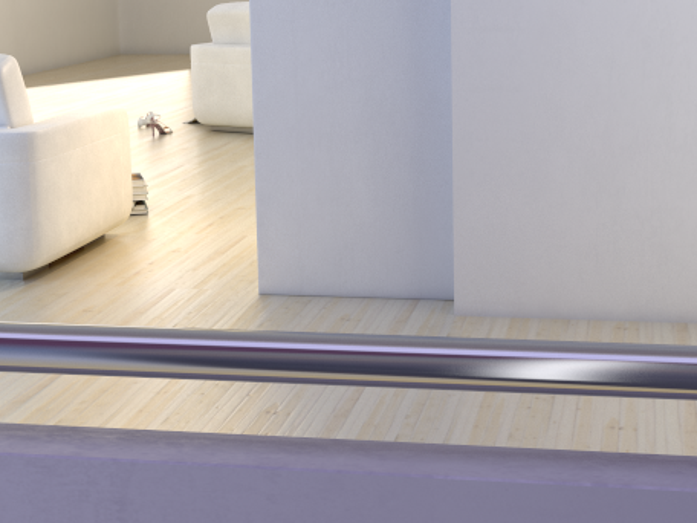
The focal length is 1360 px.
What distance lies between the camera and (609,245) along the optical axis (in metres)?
4.34

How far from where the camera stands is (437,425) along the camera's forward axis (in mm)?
3509

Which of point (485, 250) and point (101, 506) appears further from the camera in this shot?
point (485, 250)

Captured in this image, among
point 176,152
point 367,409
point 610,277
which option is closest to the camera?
point 367,409

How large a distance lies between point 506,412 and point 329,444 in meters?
2.40

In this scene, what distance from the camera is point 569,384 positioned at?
114 cm

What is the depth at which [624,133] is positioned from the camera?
13.9ft

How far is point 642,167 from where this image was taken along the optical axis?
426 centimetres

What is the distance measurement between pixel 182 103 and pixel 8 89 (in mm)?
5742

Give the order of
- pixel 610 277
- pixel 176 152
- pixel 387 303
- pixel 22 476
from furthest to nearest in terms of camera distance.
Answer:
1. pixel 176 152
2. pixel 387 303
3. pixel 610 277
4. pixel 22 476

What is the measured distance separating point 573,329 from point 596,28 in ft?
3.14

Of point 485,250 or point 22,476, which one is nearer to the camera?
point 22,476

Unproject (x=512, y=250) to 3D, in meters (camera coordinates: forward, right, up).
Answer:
(4.41, 0.54, 0.04)

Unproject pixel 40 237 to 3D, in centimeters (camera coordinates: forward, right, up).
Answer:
(503, -113, 9)

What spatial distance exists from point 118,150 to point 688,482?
4736 millimetres

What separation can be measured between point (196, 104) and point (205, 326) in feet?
15.4

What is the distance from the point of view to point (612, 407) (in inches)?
142

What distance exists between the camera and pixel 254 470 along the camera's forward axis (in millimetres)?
1199

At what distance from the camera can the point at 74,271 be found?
17.2 ft

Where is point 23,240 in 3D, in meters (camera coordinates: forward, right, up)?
(5.01, -1.18, 0.08)

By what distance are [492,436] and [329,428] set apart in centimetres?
42

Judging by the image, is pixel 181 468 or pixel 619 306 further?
pixel 619 306

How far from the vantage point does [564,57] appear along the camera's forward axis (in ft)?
13.9
